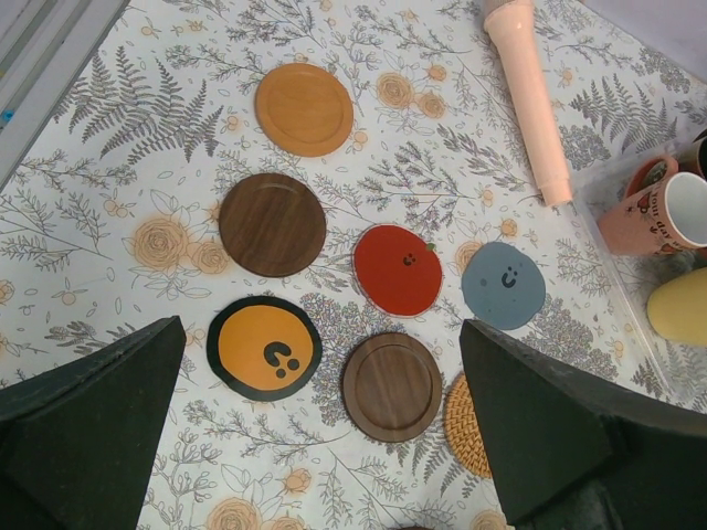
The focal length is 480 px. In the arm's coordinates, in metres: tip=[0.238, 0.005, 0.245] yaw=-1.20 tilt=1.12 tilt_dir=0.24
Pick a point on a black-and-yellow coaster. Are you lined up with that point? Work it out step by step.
Black-and-yellow coaster: at (264, 339)
Going straight down, the gripper lands at: (242, 359)
Gap right in the picture: about 0.017 m
Gap up in the picture: about 0.016 m
Picture right, in the arm's axes = (cos(yaw), sin(yaw)) = (cos(-1.20), sin(-1.20)) = (0.362, -0.932)
Picture up, in the arm's axes = (-sin(yaw), cos(yaw)) = (0.932, 0.362)
Move = gap right * picture right + gap up * picture up = 0.017 * (0.362, -0.932) + 0.016 * (0.932, 0.362) = (0.021, -0.010) m
Target = tip + move = (0.238, 0.005) + (0.021, -0.010) = (0.259, -0.005) m
Distance to move = sqrt(0.021^2 + (-0.010)^2) = 0.023 m
Lined up (within 0.02 m)? 0.023 >= 0.02, so no
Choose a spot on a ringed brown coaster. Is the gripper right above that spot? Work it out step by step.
Ringed brown coaster: at (271, 220)
Going straight down, the gripper lands at: (242, 359)
Gap right in the picture: about 0.018 m
Gap up in the picture: about 0.114 m
Picture right, in the arm's axes = (cos(yaw), sin(yaw)) = (cos(-1.20), sin(-1.20)) = (0.362, -0.932)
Picture up, in the arm's axes = (-sin(yaw), cos(yaw)) = (0.932, 0.362)
Move = gap right * picture right + gap up * picture up = 0.018 * (0.362, -0.932) + 0.114 * (0.932, 0.362) = (0.113, 0.024) m
Target = tip + move = (0.238, 0.005) + (0.113, 0.024) = (0.351, 0.029) m
Distance to move = sqrt(0.113^2 + 0.024^2) = 0.116 m
Lined up (within 0.02 m)? 0.116 >= 0.02, so no
